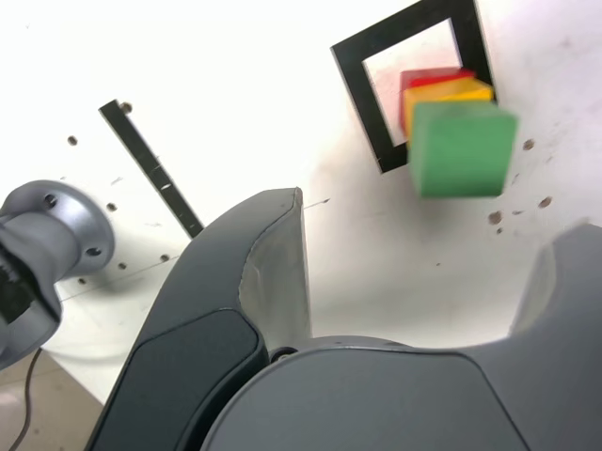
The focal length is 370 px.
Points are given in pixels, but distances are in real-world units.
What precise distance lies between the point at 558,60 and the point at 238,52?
0.226m

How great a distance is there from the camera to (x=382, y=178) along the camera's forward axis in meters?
0.307

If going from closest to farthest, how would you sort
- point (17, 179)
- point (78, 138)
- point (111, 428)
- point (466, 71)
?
point (111, 428) < point (466, 71) < point (78, 138) < point (17, 179)

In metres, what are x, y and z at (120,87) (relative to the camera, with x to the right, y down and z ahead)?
(-0.142, -0.111, 0.291)

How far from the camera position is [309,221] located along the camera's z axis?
334 mm

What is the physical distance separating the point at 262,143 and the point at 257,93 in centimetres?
4.0

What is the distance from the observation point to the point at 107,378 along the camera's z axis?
48.4 cm

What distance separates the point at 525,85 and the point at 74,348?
55.0 cm

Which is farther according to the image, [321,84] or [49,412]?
[49,412]

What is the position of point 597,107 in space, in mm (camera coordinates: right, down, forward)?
(218, -86, 264)

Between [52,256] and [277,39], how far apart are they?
0.260 m

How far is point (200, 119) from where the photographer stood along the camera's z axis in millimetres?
298

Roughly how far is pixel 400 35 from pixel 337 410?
0.265m

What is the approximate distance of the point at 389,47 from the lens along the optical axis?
25.9cm

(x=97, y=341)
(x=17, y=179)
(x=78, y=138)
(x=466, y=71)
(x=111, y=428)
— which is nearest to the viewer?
(x=111, y=428)

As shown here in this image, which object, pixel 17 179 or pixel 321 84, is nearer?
pixel 321 84

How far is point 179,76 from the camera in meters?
0.283

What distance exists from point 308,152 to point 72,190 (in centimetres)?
22.2

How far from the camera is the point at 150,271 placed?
38.3 centimetres

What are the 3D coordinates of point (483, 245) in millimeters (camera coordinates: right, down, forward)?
(168, 18, 330)

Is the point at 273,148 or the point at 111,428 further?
the point at 273,148

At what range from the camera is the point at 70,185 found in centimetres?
34.0

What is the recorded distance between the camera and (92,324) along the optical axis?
433mm
